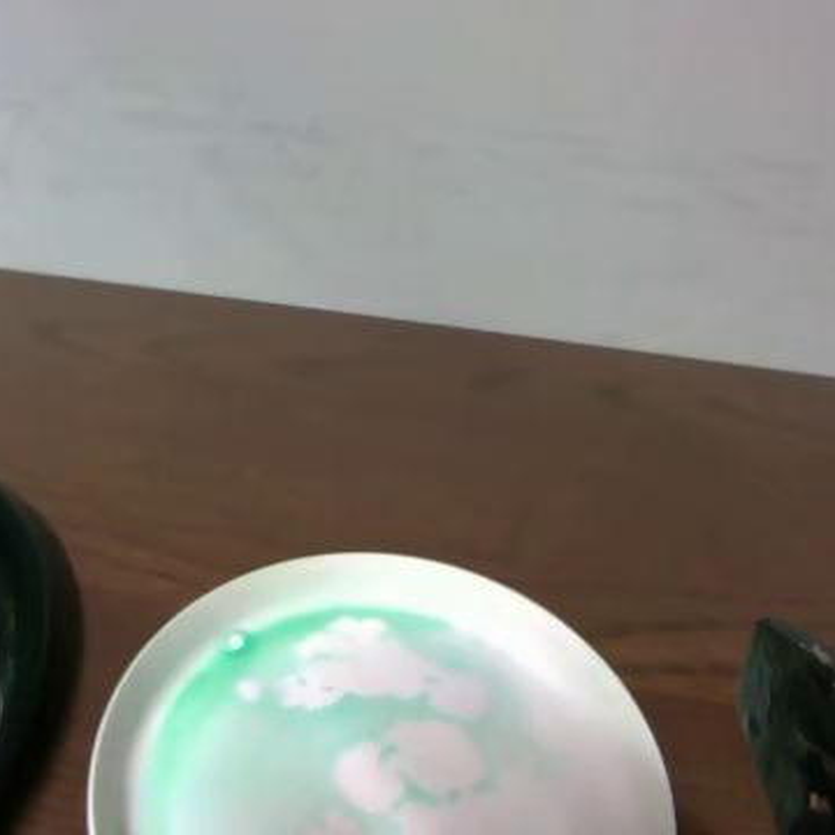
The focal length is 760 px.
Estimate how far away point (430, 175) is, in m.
0.555
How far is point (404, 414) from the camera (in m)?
0.492
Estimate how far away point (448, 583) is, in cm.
31.7
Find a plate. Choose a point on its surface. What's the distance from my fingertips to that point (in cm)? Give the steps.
Where the fingertips would meet: at (353, 690), depth ≈ 9.5 cm
Plate: at (365, 696), depth ≈ 28.2 cm
Ahead = object depth - fingertip depth = 28.2 - 9.5 = 18.7 cm
Right of the fingertips ≈ 0.4 cm
Down from the fingertips ≈ 7.1 cm
Distance = √(ahead² + right² + down²) = √(18.7² + 0.4² + 7.1²) = 20.0 cm
